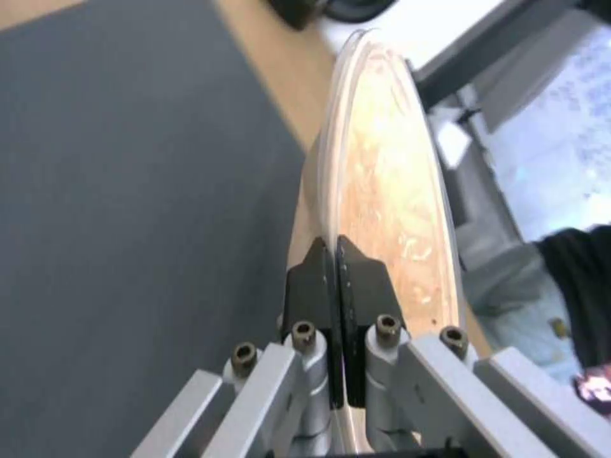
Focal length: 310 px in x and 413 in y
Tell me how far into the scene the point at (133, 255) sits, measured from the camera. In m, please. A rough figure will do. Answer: Roughly 0.17 m.
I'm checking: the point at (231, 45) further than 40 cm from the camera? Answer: No.
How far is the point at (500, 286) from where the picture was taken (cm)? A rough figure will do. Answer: Roughly 107 cm.
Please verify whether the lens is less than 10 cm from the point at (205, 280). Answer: No.
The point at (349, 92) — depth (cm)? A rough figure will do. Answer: Roughly 16 cm.
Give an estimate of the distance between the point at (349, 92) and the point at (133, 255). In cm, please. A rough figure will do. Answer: Roughly 13 cm.
